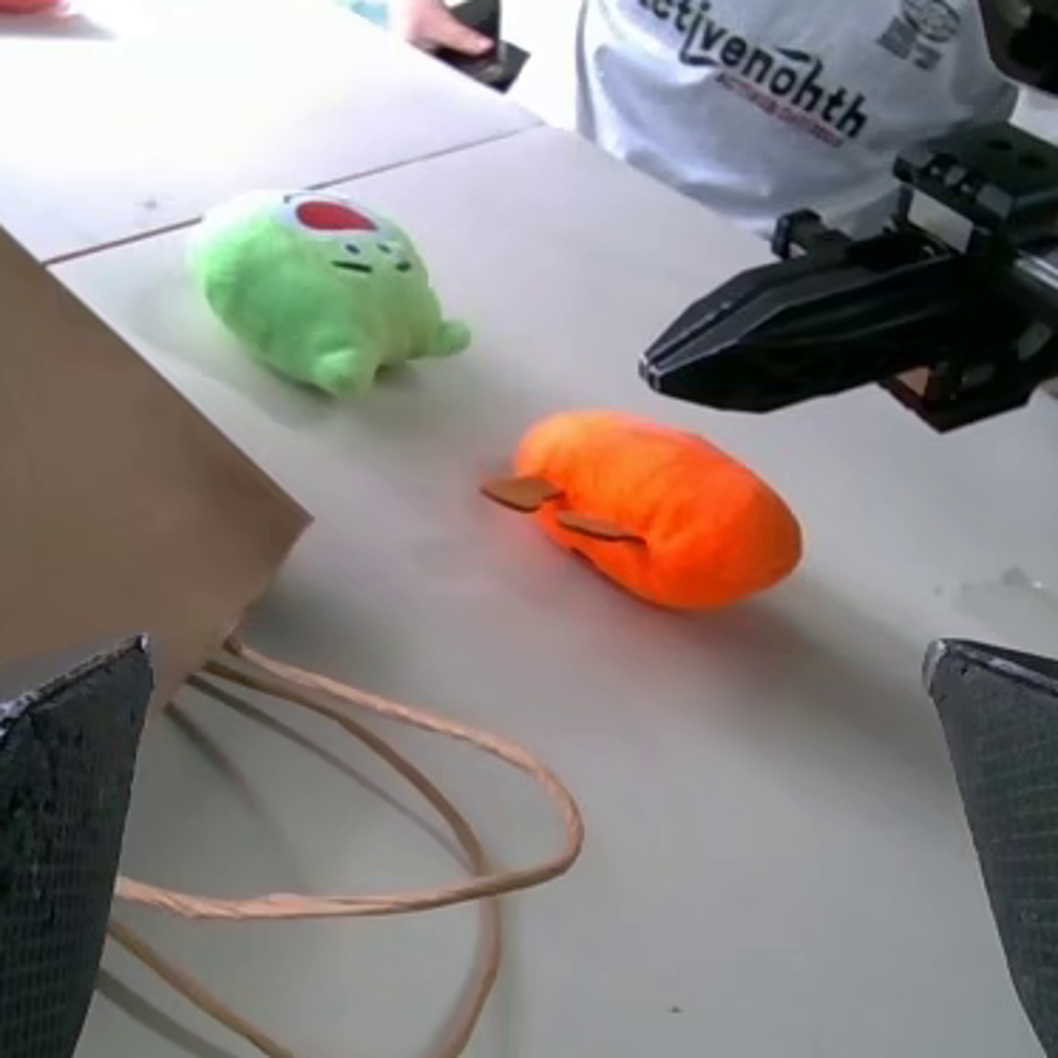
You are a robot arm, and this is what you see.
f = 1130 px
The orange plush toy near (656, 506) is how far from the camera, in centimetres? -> 33.5 centimetres
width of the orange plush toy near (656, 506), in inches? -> 2.1 inches
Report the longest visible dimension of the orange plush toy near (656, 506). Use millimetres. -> 94 millimetres
